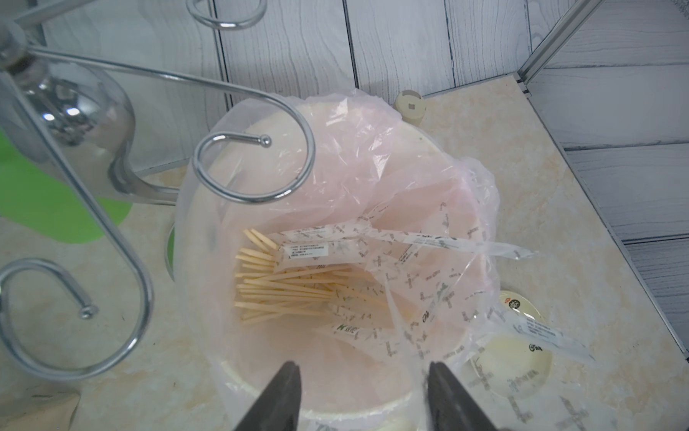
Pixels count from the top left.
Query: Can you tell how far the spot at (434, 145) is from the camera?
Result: 19.2 cm.
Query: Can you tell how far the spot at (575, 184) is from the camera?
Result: 52.1 cm.
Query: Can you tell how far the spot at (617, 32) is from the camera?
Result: 45.0 cm.
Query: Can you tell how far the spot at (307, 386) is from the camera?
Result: 15.4 cm.
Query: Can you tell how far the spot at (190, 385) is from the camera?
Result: 32.5 cm.
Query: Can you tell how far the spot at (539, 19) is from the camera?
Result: 45.4 cm.
